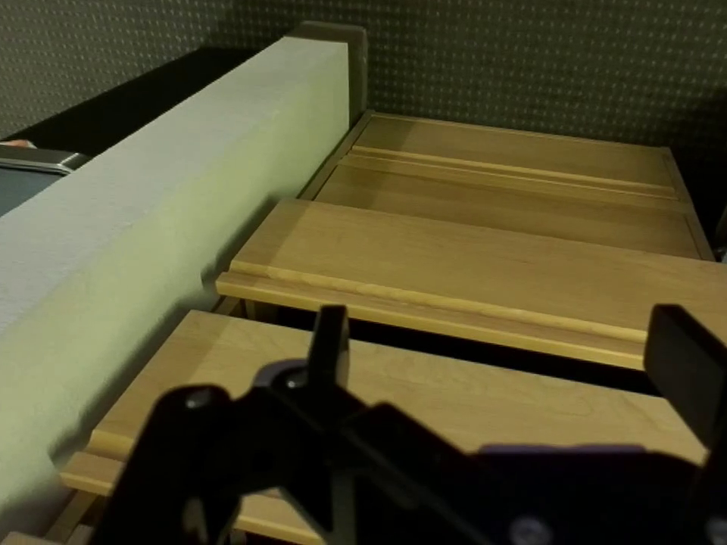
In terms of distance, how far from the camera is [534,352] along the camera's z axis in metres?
0.580

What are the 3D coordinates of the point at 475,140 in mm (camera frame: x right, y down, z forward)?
(236, -277, 1151)

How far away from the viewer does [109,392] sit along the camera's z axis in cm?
54.2

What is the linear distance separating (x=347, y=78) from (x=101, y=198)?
0.672 meters

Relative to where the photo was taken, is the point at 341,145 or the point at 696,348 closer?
the point at 696,348

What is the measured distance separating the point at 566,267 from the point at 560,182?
1.306ft

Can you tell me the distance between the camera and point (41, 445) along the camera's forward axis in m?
0.469

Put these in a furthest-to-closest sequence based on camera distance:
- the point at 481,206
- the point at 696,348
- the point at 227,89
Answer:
the point at 481,206, the point at 227,89, the point at 696,348

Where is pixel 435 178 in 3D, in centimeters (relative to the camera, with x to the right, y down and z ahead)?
(13.5, -17.5, 102.2)

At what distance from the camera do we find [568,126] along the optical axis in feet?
3.799

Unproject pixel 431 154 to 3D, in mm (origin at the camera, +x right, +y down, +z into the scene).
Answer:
(136, -236, 1099)

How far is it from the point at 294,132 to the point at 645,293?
1.883 ft

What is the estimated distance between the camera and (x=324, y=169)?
3.401 feet

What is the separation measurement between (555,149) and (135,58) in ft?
3.200

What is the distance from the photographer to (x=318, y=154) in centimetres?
101.9

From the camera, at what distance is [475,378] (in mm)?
525

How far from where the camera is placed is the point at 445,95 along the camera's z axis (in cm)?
119.0

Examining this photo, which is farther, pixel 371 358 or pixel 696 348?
pixel 371 358

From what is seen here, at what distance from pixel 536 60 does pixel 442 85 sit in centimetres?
19.7

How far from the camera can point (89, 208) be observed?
1.889 feet

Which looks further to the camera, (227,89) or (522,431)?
(227,89)

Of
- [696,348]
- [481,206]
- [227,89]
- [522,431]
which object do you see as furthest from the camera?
[481,206]

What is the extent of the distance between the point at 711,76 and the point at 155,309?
1.071 meters
